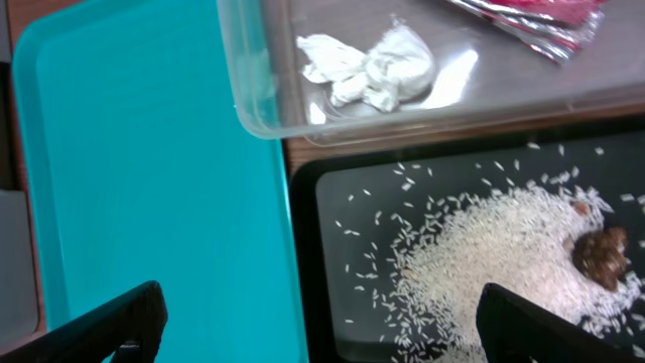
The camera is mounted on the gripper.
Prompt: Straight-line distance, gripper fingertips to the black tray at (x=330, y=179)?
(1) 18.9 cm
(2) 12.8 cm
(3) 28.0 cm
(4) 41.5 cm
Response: 1

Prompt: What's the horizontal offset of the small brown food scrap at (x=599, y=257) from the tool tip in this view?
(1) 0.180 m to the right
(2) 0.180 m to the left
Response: 1

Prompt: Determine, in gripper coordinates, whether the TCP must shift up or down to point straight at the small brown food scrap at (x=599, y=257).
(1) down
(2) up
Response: 1

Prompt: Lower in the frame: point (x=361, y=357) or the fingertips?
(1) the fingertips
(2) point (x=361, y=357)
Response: 2

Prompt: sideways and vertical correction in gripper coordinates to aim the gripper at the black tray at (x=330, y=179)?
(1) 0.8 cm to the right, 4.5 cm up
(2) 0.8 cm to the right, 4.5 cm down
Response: 2

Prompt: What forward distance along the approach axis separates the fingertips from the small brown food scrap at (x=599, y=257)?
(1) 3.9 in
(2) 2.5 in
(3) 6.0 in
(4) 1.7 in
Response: 1

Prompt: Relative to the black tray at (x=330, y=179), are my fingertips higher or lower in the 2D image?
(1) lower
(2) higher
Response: 1

